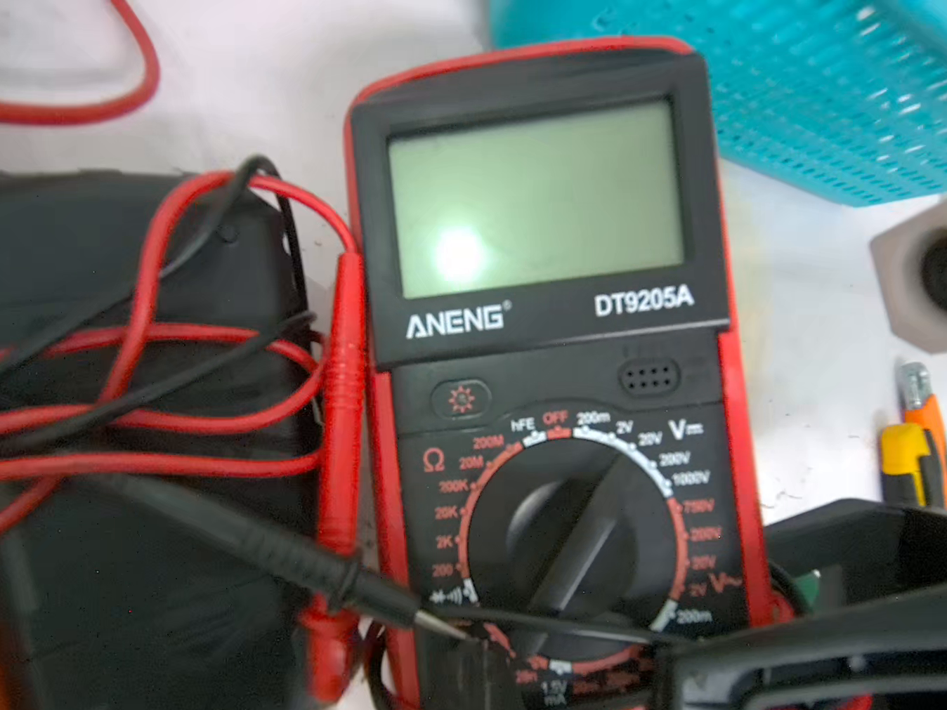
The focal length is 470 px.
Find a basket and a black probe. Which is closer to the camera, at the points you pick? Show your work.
Basket: pixel (877, 100), depth ~ 19.1 cm
Black probe: pixel (287, 554), depth ~ 9.5 cm
Comparison: 9.5 < 19.1
Answer: black probe
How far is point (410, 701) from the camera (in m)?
0.108
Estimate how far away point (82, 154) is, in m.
0.126
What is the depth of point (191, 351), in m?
0.095
